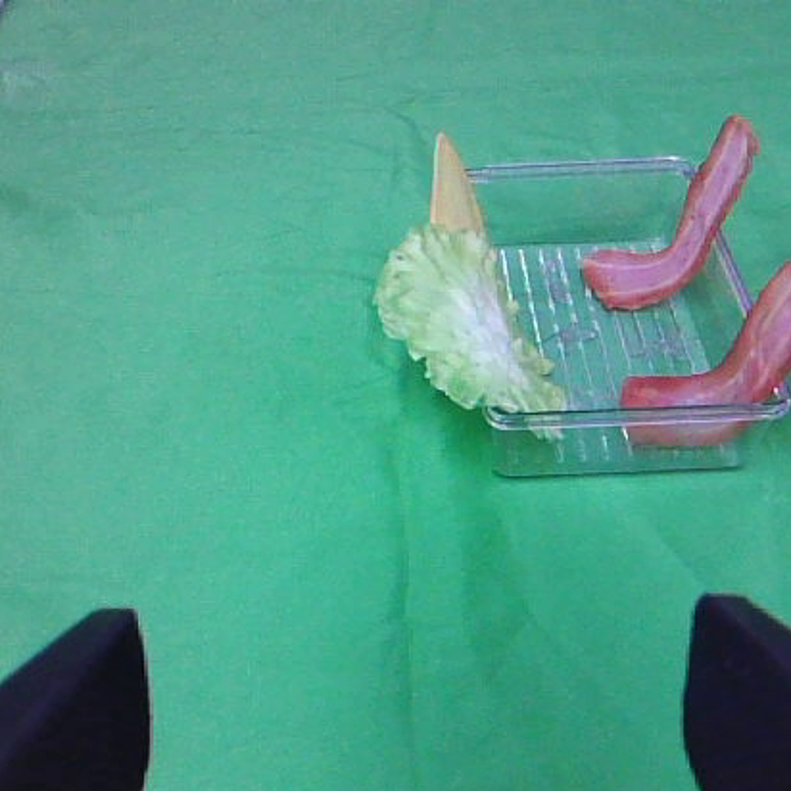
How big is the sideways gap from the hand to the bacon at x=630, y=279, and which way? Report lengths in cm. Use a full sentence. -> The sideways correction needed to align the end effector with the bacon at x=630, y=279 is 12.9 cm right.
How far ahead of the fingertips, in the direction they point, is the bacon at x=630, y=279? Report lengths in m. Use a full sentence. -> Along the tool axis, the bacon at x=630, y=279 sits beyond the tool tip by 0.420 m.
